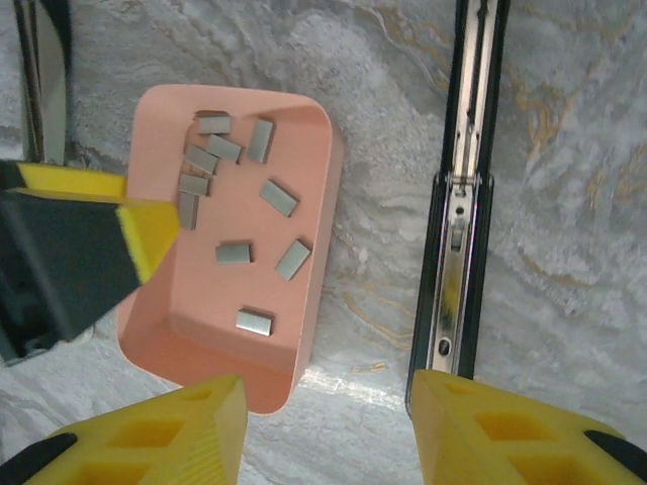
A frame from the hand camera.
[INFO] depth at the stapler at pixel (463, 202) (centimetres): 19.7
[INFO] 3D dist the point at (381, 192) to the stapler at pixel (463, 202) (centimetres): 5.4
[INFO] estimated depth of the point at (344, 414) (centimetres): 25.8
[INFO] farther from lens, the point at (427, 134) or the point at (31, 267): point at (427, 134)
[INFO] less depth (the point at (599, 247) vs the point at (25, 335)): point at (25, 335)
